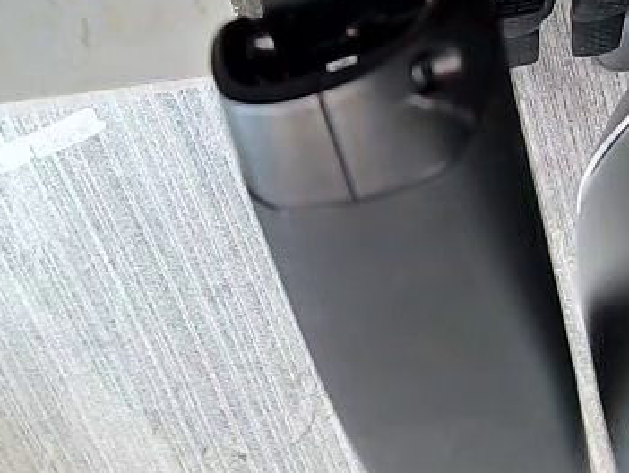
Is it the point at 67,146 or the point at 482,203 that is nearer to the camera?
the point at 482,203

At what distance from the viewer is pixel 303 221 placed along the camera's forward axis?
5.4 cm

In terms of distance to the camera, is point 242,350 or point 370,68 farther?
point 242,350

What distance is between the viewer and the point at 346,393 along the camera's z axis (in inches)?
2.55

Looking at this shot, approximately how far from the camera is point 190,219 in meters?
0.772

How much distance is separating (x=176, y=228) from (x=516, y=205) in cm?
76.0

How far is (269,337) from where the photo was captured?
31.49 inches

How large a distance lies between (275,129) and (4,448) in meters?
1.118

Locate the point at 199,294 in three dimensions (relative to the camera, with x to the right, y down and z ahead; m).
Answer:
(-0.165, 0.084, 0.804)

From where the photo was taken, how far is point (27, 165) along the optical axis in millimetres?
808

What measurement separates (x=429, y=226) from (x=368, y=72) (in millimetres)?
16

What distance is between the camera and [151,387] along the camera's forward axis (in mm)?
871

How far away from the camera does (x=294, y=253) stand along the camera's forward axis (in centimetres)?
5.7

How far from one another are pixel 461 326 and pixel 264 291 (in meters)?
0.731

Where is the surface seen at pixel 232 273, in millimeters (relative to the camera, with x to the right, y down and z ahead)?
(-116, 52, 783)

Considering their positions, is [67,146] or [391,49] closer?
[391,49]

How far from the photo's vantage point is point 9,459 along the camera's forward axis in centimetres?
97.3

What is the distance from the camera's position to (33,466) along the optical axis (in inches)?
38.05

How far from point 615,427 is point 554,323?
1.16 inches

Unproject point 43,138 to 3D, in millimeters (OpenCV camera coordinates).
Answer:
(-377, -138, 788)

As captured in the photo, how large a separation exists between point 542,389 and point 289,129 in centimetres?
4.1
